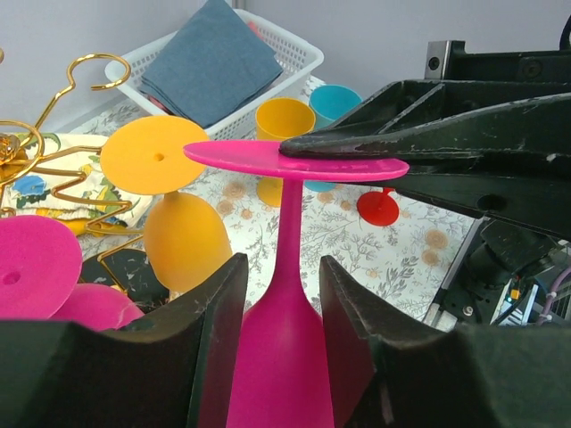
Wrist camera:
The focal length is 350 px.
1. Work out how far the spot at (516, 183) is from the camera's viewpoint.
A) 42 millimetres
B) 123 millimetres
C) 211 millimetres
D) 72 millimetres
B)
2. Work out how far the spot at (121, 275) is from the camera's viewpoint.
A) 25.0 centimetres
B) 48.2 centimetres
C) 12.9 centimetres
B)
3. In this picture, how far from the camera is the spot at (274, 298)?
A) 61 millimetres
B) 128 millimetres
B)
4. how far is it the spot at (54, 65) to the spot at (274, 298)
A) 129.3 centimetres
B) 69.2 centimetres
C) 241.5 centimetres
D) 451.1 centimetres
B)
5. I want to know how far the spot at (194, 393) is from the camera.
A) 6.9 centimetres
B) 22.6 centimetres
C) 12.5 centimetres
A)
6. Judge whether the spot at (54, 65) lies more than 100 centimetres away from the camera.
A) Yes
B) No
B)
